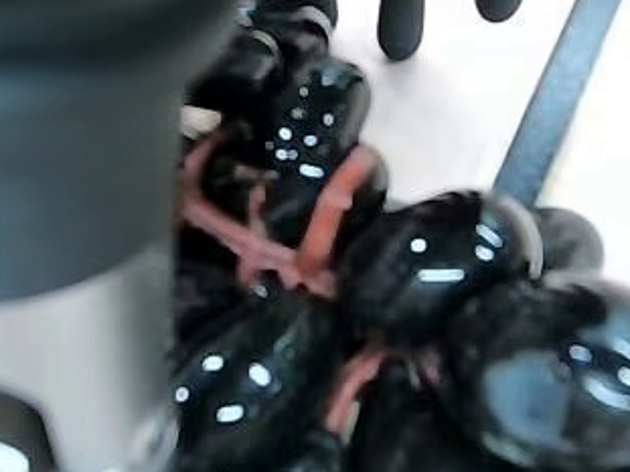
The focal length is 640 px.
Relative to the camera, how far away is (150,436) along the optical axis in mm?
81

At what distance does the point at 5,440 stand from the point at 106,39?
5.0cm

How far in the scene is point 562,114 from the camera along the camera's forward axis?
17.4 centimetres

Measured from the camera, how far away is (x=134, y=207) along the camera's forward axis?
2.43 inches

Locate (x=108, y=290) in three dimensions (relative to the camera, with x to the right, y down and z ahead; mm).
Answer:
(-21, 6, 65)

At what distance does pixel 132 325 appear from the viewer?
0.070 metres

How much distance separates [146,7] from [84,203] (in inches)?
0.74

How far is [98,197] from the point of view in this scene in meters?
0.058

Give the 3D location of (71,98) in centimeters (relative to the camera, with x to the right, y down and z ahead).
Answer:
(-2.0, -1.1, 5.1)

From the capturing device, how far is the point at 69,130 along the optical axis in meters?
0.053

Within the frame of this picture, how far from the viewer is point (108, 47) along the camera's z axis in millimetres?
51

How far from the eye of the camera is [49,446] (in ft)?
0.248

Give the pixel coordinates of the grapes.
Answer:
[509,422]
